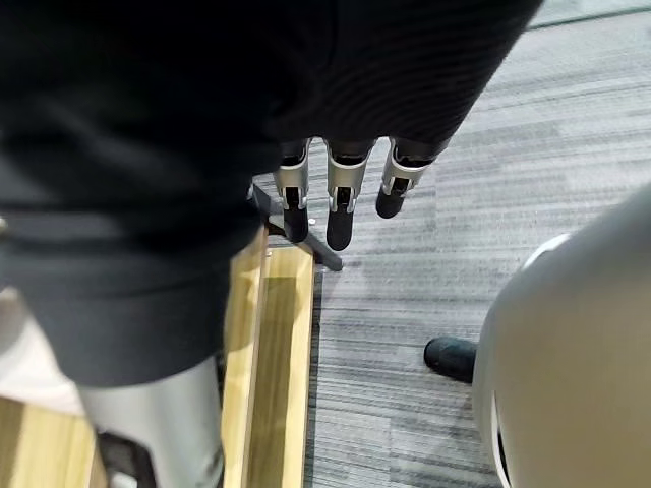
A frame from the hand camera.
Q1. Which is closer to the camera if you compare pixel (x=565, y=319) and pixel (x=417, y=100)? Reply in plain English.
A1. The nearer to the camera, of pixel (x=565, y=319) and pixel (x=417, y=100), is pixel (x=417, y=100).

Q2. What depth does the camera see pixel (x=511, y=253) at? Reply in plain English.
A2. Along the camera's viewing axis, pixel (x=511, y=253) is 20.6 inches out.

Q3. Distance of pixel (x=607, y=435) relative to pixel (x=449, y=239)? Reply in plain English.
A3. In the real scene, pixel (x=449, y=239) and pixel (x=607, y=435) are separated by 19.4 inches, point to point.

Q4. From the camera's viewpoint, is pixel (x=449, y=239) closer in than pixel (x=607, y=435)?
A4. no

Q5. Distance from camera to pixel (x=434, y=321): does it exceed 10 inches?
A5. yes

Q6. Based on this photo, what's the distance between pixel (x=565, y=319) and pixel (x=511, y=253)? Reply in plain English.
A6. Straight-line distance, pixel (x=565, y=319) to pixel (x=511, y=253): 19.5 inches.

Q7. What is the distance between the camera and pixel (x=14, y=120)? Reply in plain English.
A7. In this image, the depth of pixel (x=14, y=120) is roughly 1.4 inches.

